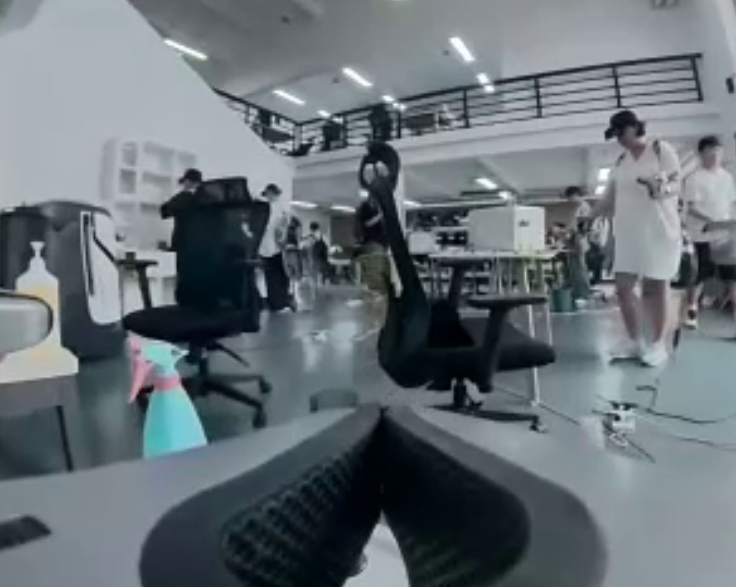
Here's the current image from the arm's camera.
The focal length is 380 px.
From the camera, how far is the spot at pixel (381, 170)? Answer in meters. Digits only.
1.27
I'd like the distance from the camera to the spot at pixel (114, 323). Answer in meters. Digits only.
2.59
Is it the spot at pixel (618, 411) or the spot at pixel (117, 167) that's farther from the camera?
spot at pixel (117, 167)
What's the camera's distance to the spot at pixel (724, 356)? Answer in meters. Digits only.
2.21
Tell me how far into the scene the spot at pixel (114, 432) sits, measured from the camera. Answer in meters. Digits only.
1.55
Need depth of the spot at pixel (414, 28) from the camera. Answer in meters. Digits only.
6.08
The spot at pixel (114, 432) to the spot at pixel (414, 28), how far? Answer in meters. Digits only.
7.52
